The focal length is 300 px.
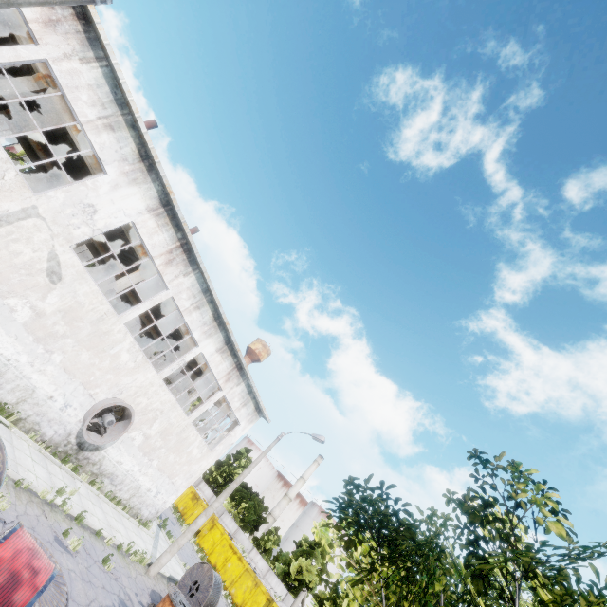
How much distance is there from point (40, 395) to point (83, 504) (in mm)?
5114

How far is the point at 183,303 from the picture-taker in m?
16.4

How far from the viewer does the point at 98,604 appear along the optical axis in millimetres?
9180

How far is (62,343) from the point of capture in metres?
12.9

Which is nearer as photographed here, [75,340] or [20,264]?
[20,264]

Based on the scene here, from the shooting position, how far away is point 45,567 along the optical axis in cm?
422

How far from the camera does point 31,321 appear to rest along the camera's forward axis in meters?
12.0

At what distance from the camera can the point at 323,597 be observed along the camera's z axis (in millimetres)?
34188

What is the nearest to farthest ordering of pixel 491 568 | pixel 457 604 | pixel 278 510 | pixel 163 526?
pixel 491 568 → pixel 457 604 → pixel 163 526 → pixel 278 510

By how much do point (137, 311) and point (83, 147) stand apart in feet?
25.5

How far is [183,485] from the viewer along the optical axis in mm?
20281

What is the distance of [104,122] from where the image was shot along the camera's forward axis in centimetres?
1180

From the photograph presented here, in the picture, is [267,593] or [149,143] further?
[267,593]

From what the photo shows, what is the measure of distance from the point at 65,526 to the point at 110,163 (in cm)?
1351

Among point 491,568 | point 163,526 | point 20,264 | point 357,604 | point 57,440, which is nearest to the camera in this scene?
point 491,568

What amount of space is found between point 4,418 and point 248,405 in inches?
531

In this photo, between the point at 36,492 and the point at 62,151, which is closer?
the point at 36,492

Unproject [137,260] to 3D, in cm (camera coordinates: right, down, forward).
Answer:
(-1416, -369, 2597)

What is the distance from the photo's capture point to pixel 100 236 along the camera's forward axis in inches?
1115

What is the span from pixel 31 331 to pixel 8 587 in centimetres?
1129

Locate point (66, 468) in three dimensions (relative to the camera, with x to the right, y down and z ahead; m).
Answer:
(-10.85, 7.55, 13.92)

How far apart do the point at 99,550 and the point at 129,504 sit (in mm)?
6492

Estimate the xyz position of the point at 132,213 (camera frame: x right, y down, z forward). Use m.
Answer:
(-7.55, -3.95, 13.39)
